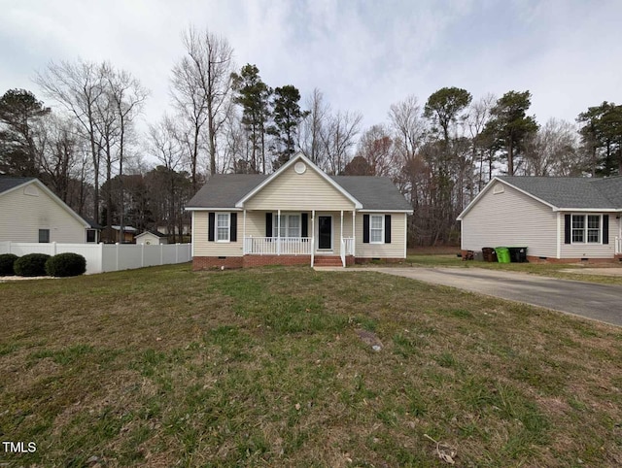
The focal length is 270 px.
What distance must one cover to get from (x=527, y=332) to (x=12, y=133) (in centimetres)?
3927

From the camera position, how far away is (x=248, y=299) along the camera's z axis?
5973mm

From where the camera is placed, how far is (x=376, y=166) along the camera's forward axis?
3294 centimetres

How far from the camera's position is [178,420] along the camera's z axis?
2369mm

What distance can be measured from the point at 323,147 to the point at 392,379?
103 feet

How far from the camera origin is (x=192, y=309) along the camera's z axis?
535 cm

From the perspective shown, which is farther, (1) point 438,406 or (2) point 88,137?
(2) point 88,137

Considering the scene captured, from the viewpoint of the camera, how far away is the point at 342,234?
46.1ft

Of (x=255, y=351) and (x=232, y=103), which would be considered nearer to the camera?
(x=255, y=351)

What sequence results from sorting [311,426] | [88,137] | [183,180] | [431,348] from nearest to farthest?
[311,426] < [431,348] < [88,137] < [183,180]

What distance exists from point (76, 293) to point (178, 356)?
5810 millimetres

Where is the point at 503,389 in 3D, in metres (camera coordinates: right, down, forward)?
(1.96, 1.59, 2.80)

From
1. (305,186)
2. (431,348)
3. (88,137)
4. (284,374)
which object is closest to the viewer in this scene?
(284,374)

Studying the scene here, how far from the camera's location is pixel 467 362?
130 inches

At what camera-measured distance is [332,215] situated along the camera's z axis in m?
14.9

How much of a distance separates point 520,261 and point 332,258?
469 inches

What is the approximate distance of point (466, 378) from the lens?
3002 millimetres

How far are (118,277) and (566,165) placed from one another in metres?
43.5

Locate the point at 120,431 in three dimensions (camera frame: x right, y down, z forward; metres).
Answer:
(-1.57, 1.63, 2.26)

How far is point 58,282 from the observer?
36.3 ft

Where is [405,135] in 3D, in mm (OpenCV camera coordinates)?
(11748, -12230, 34062)

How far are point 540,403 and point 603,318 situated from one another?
12.2ft

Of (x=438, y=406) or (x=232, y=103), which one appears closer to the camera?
(x=438, y=406)
